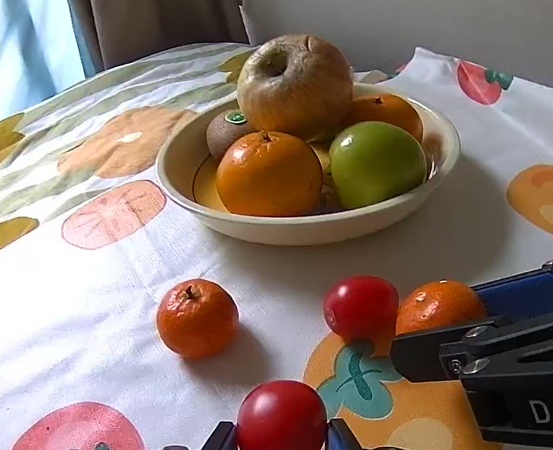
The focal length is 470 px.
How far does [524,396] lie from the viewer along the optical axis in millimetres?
86

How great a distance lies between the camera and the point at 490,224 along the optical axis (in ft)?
0.896

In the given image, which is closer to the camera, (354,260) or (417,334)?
(417,334)

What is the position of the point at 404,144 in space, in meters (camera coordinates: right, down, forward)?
(0.070, -0.047, 0.255)

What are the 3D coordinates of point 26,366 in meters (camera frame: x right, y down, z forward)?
(-0.142, 0.073, 0.230)

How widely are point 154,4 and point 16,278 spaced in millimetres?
1352

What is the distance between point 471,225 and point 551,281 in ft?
0.425

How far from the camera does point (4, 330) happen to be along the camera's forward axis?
0.257 metres

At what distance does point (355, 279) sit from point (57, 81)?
157.5 centimetres

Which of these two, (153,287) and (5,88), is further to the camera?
(5,88)

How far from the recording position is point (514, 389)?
89mm

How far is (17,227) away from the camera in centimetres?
69.1

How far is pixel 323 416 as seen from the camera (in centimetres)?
13.9

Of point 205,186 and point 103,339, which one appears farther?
point 205,186

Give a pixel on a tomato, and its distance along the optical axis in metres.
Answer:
[282,426], 0.132 metres

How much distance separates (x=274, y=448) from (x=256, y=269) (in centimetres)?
14.1

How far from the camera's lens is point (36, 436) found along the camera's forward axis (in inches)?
7.59

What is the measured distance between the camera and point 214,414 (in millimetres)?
194
